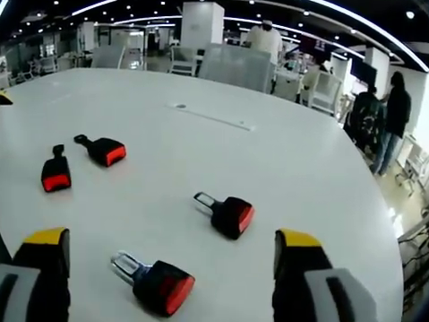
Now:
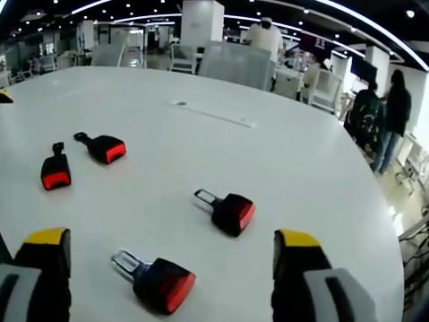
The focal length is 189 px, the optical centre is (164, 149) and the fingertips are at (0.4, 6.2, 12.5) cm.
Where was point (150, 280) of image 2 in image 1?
[149, 282]
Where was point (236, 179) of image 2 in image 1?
[236, 181]
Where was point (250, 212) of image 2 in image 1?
[249, 214]
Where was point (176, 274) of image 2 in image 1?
[175, 276]
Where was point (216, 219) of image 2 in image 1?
[215, 222]
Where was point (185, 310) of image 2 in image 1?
[185, 312]
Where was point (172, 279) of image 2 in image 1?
[171, 281]
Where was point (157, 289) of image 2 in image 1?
[157, 291]
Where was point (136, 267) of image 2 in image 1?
[136, 270]
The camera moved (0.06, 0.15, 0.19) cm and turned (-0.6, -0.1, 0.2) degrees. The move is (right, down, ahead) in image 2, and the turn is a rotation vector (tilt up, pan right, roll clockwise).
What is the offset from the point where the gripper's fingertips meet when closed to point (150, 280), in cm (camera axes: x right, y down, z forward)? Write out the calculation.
In image 1: (149, 282)
Lens distortion: too large to triangulate
Estimated depth ≈ 13.9 cm
Right of the camera ≈ -1.3 cm
Down from the camera ≈ 11.7 cm
Offset = (right, down, depth) − fingertips = (-1.3, 11.7, 13.9) − (0.4, 6.2, 12.5) = (-1.7, 5.5, 1.4) cm
Between the fingers? no
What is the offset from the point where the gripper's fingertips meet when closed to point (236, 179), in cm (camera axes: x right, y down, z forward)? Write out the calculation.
In image 1: (236, 181)
Lens distortion: small
Without the rotation = (236, 181) rotated by (0.6, 0.1, -0.2) degrees = (236, 179)
Shift in x = 236 − 236 = 0 px, too small to triangulate
Estimated depth ≈ 30.9 cm
Right of the camera ≈ 12.5 cm
Down from the camera ≈ 5.3 cm
Offset = (right, down, depth) − fingertips = (12.5, 5.3, 30.9) − (0.4, 6.2, 12.5) = (12.1, -0.9, 18.4) cm
Between the fingers? no
